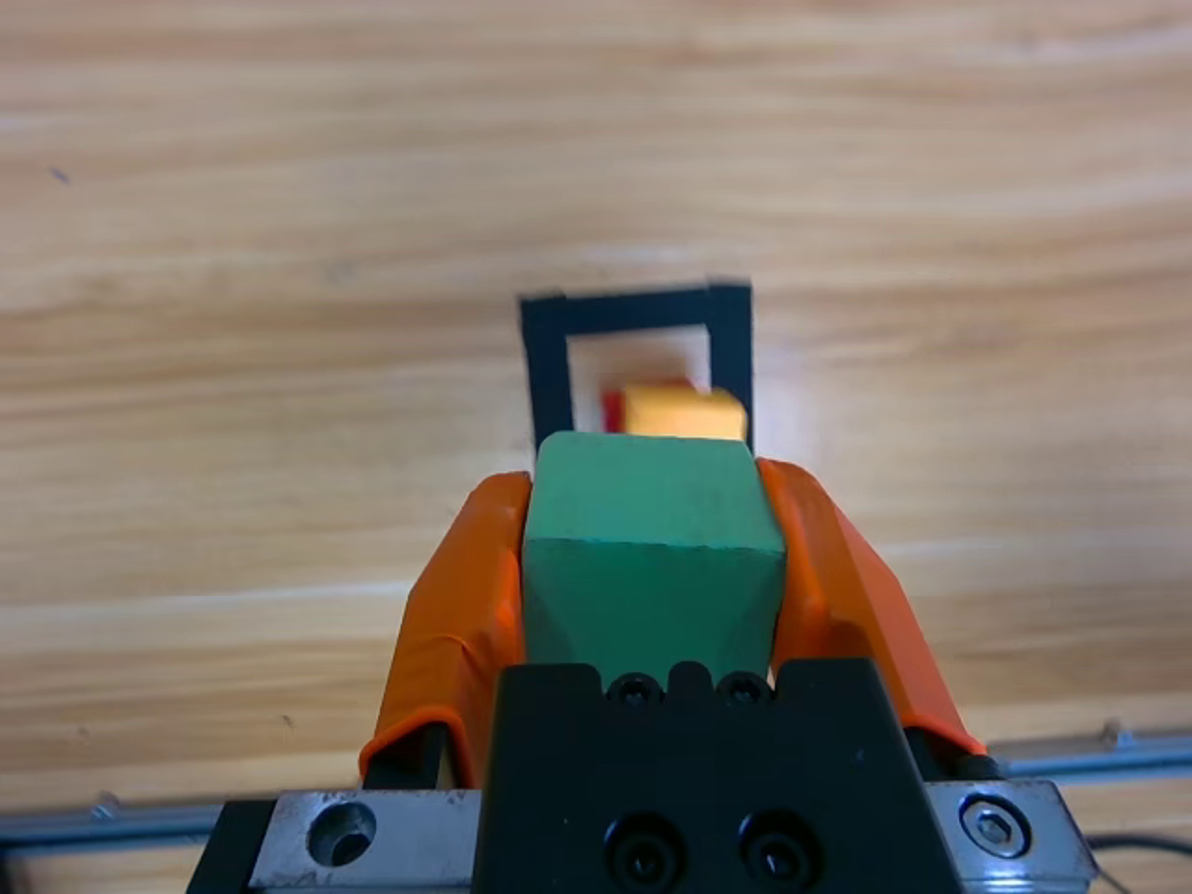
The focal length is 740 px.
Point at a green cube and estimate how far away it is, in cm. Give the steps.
Location: (650, 548)
Endpoints: (524, 555), (783, 567)
Size in pixels = sqrt((783 - 524)^2 + (567 - 555)^2) = 259 px
Actual size: about 4.0 cm
Distance from the camera = focal length * actual size / size in pixels = 740 * 4.0 / 259 = 11.4 cm
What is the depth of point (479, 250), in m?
0.32
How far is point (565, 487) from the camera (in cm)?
12.4
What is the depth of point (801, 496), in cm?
12.1
